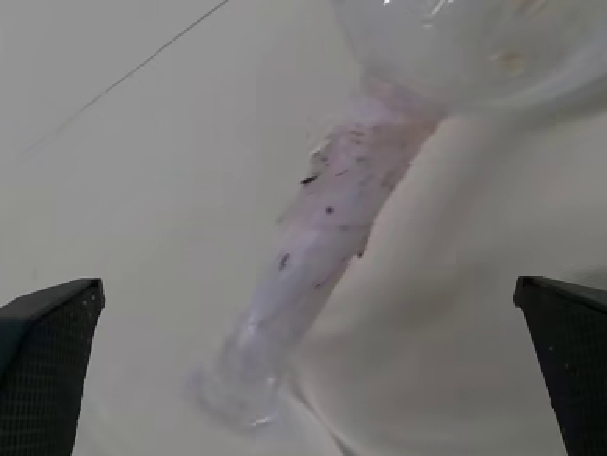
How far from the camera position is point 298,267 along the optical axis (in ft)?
0.453

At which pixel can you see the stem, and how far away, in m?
(330,241), 0.134 m

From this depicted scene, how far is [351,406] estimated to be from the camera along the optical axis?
0.158 m

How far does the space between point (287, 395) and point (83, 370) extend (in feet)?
0.293

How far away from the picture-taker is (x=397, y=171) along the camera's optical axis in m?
0.139

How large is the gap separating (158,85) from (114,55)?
56 millimetres

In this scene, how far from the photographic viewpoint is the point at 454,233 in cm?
14.3

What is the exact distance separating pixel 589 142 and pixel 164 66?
19.2 centimetres

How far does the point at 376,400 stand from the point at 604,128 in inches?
3.11

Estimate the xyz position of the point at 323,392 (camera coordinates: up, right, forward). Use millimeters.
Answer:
(-44, 5, 164)

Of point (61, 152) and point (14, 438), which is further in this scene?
point (61, 152)

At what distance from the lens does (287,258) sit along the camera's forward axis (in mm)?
140

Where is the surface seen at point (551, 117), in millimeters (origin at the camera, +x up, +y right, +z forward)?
(23, 52, 136)

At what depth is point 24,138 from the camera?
1.212 feet

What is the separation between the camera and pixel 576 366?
0.088 m

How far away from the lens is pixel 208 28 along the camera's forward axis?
254mm

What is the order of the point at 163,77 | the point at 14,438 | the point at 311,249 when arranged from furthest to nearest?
the point at 163,77 > the point at 311,249 > the point at 14,438

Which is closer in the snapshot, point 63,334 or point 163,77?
point 63,334
